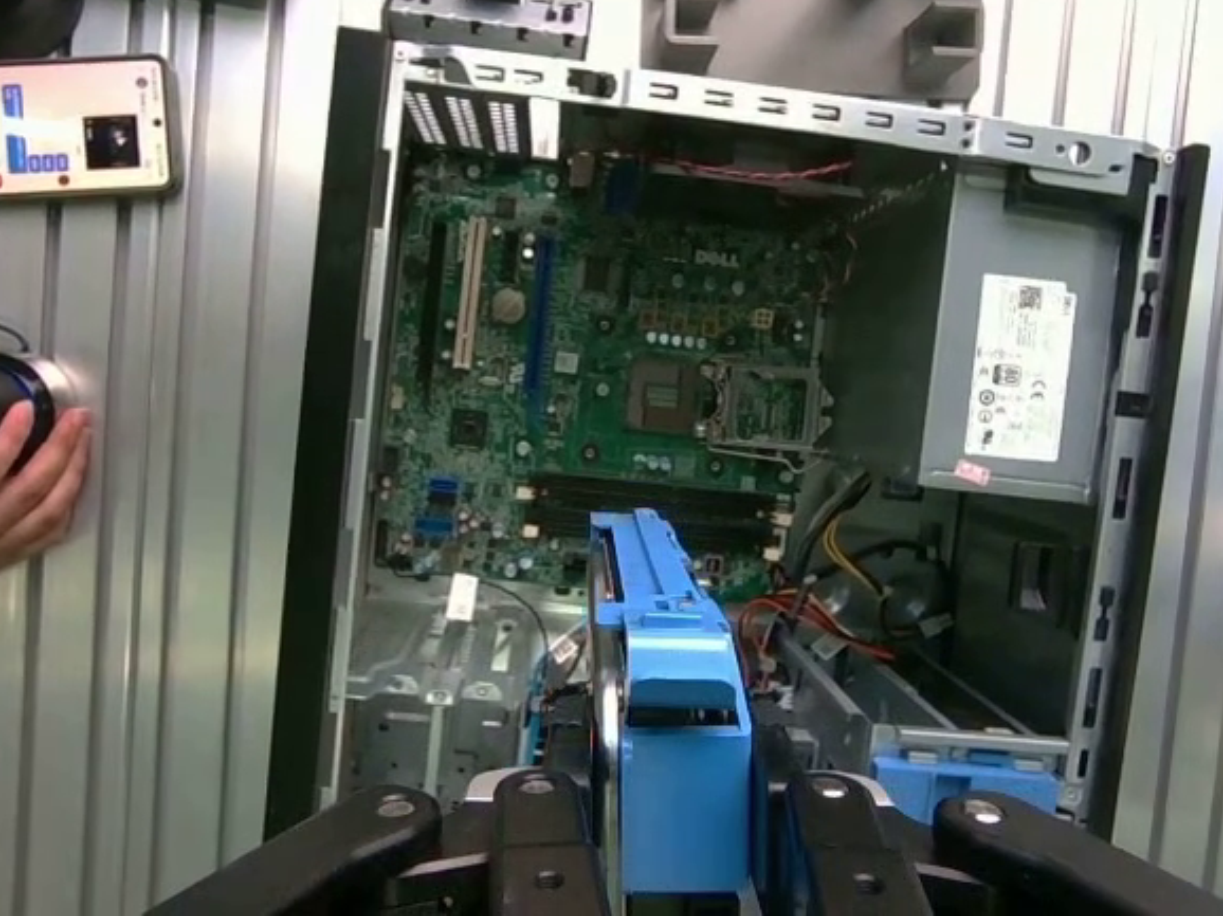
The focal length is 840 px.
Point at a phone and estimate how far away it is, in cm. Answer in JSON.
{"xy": [49, 123], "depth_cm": 47.1}
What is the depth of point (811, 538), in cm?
49.1
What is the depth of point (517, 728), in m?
0.36
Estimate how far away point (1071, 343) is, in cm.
35.9
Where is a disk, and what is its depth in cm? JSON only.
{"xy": [673, 728], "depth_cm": 13.5}
